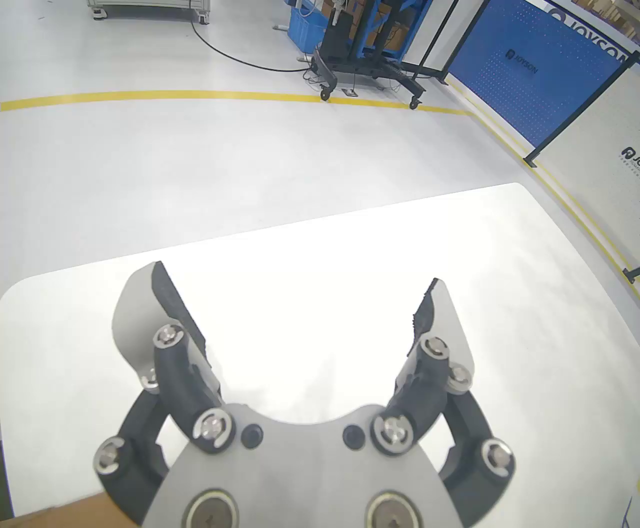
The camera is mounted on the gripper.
- How far does pixel (87,38) lie from the point of view of this shot?
- Roughly 1.39 metres.
- How far does pixel (317,266) lie from the point of view of this shot?
- Roughly 0.30 metres.
- How far does pixel (491,68) lie from the point of view of this shot?
- Roughly 2.44 metres.
- How far does pixel (326,7) lie from the point of view of this shot?
- Roughly 2.02 metres.
- How far does pixel (179,52) lie from the point of view of this shot?
- Roughly 1.57 metres.
